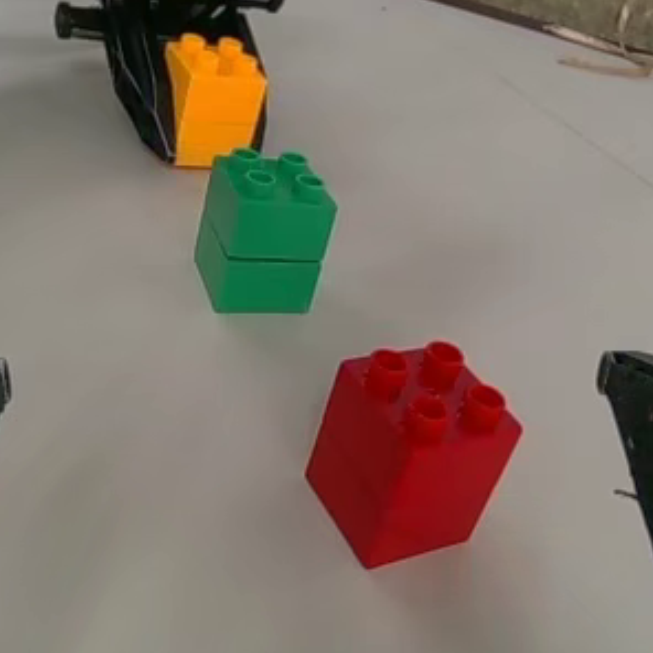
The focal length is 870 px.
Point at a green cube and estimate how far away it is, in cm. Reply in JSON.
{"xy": [270, 210], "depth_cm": 24.9}
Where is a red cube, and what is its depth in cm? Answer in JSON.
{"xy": [418, 437], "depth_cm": 17.8}
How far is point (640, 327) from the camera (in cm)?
31.0
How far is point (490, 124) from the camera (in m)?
0.454
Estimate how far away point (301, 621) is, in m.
0.180
